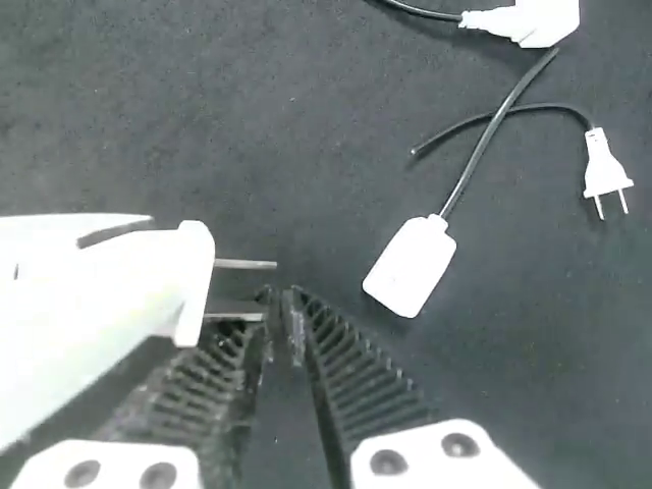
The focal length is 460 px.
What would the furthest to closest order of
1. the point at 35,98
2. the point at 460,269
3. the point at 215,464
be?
1. the point at 460,269
2. the point at 35,98
3. the point at 215,464

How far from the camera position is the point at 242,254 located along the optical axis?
251mm

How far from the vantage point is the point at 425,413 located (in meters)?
0.084

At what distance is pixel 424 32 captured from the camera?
0.268 meters

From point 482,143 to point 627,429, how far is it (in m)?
0.201

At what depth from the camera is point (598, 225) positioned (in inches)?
11.22

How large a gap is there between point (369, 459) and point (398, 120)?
0.224m

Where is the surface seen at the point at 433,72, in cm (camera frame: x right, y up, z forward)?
(6.5, 9.5, 26.8)

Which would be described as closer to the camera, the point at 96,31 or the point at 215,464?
the point at 215,464

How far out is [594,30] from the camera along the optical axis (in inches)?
11.22

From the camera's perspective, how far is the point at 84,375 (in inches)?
2.58

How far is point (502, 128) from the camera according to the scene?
275mm

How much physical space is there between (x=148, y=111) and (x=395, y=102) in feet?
0.444

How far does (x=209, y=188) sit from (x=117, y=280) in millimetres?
181

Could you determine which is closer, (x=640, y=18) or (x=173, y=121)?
(x=173, y=121)

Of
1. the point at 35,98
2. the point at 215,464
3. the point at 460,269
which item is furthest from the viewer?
the point at 460,269

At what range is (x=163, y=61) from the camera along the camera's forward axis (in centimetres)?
24.4

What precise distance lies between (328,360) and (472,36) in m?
0.242

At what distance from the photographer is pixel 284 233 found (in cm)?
25.4

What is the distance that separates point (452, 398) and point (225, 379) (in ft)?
0.703

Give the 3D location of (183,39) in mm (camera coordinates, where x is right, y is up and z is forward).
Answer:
(-72, 105, 246)

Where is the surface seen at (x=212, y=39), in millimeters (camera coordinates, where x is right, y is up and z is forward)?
(-58, 106, 248)

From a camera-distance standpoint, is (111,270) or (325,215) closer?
(111,270)
